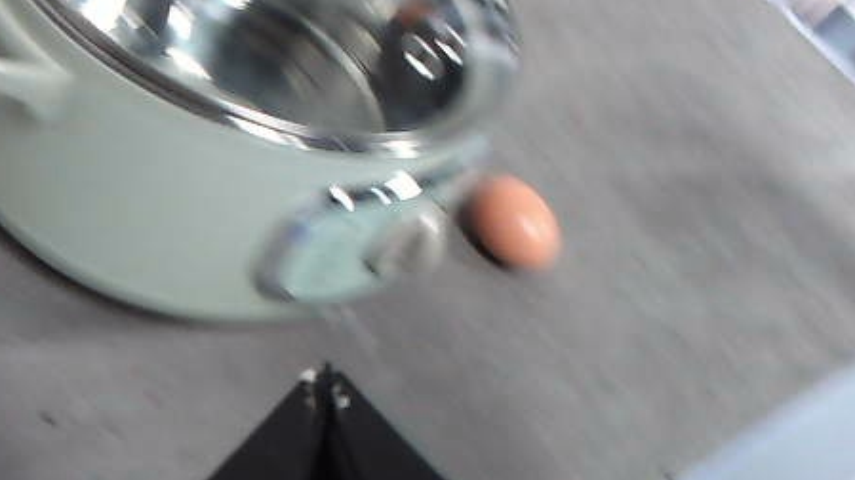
Is the gap between the fingertips and the brown egg smaller than 250 mm? Answer: nope
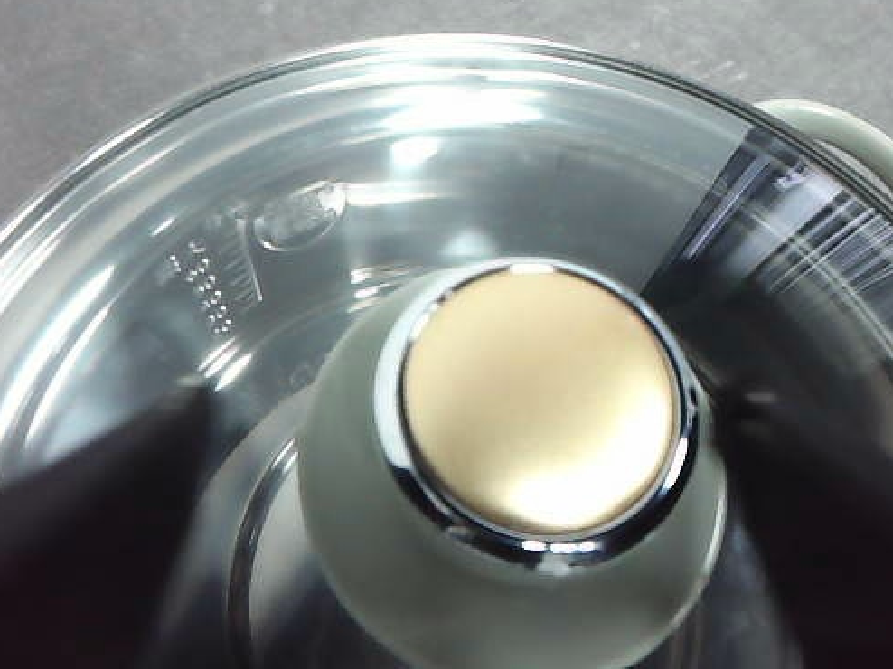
Is the gap between the fingertips and the lid at (221, 239) smaller than 40 mm? Answer: nope
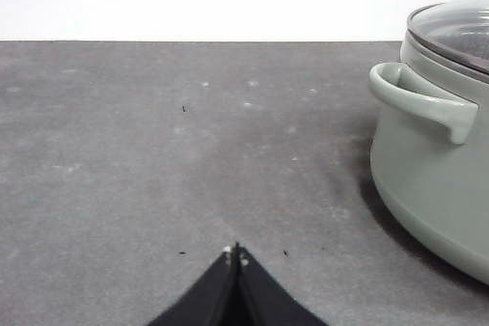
Is the gap between the fingertips and the pot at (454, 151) smaller than 89 mm? Answer: nope
